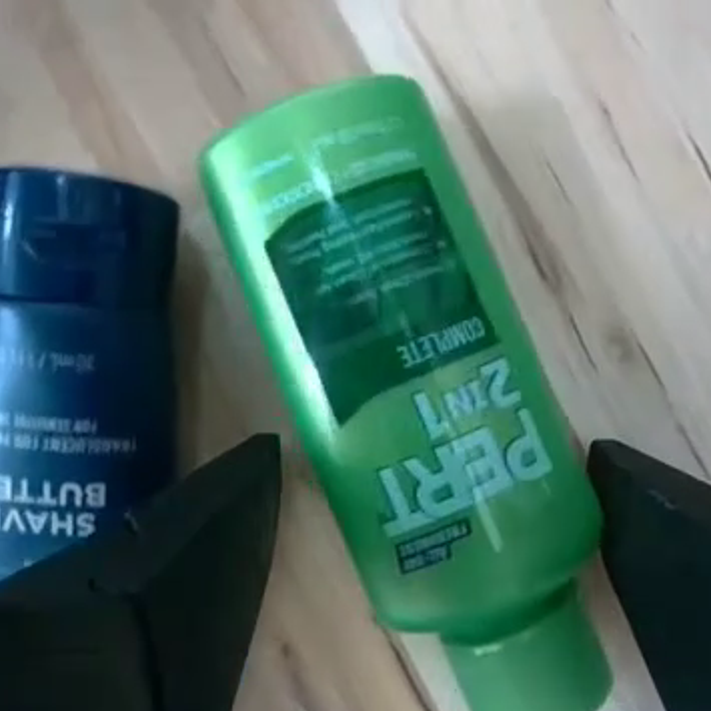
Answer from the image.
depth to the bottle at (463,503) (cm) = 9
